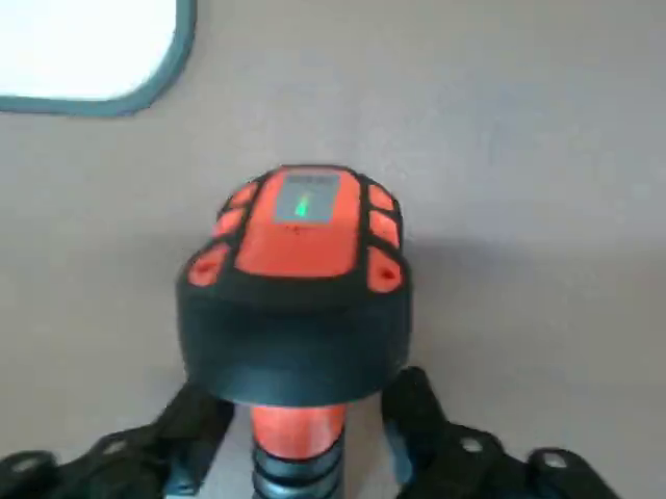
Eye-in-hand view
[request] Distance of the surface at [195, 25] from camera < 10 cm? Answer yes or no.
[reply] No
[request] How far from the camera would you say the surface at [535, 50] is? No need to be exact.
[reply] Around 18 cm
[request] is the surface at [361, 43] further away than 30 cm from cam
Answer yes or no.
[reply] No
[request] Is the surface at [85, 140] less than 10 cm out from the lens? Answer yes or no.
[reply] No
[request] Give me the range from the camera to the surface at [447, 208]. No need to be exact.
[reply] Around 19 cm
